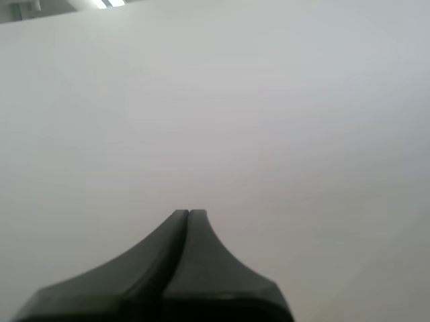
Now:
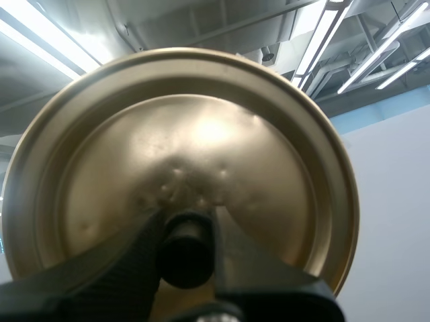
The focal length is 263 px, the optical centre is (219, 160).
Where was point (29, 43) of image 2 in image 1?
out of view
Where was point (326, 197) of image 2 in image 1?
out of view
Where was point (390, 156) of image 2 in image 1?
out of view
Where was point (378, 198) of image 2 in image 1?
[338, 39]
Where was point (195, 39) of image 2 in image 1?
out of view
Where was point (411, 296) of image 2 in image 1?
[342, 139]
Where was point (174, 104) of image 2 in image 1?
out of view
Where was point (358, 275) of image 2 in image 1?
[300, 113]
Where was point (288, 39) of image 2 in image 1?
out of view
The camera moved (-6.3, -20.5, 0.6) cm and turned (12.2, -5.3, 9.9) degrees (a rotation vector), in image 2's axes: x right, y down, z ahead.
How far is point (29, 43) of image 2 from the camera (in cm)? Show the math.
In image 1: out of view, so can't triangulate
Depth by eye ≈ 124.1 cm
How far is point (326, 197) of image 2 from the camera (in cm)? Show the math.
In image 1: out of view, so can't triangulate
Depth by eye ≈ 14.2 cm
